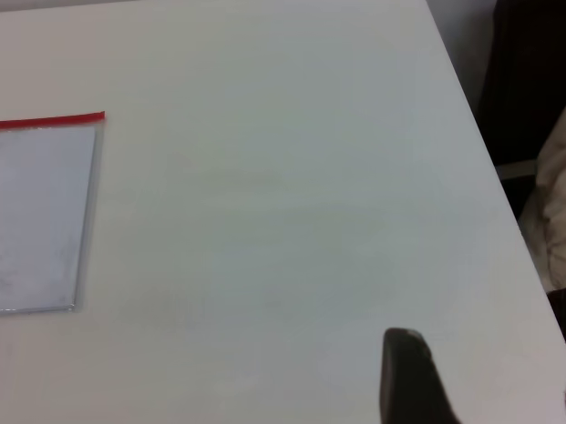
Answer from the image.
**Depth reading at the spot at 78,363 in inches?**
18.7

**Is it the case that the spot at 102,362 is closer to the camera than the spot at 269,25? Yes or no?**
yes

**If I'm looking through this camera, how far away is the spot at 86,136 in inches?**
24.3

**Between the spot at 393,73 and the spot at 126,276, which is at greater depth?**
spot at 393,73

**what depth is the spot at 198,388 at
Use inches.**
18.3

